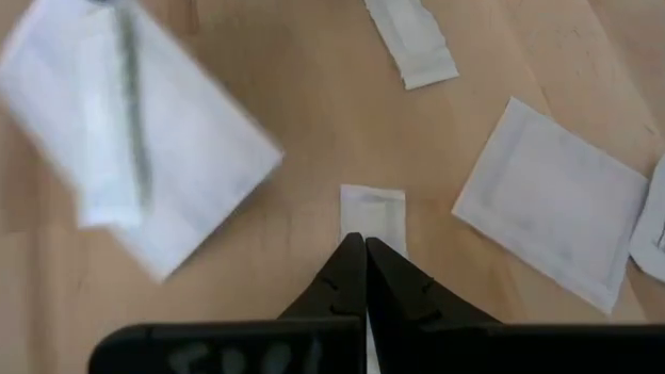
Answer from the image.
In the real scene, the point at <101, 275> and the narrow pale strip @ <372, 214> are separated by 8.5 cm, point to point.
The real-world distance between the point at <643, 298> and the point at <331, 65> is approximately 14.1 cm.
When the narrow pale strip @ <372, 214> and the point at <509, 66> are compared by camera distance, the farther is the point at <509, 66>.
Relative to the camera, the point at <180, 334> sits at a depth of 3.5 cm.
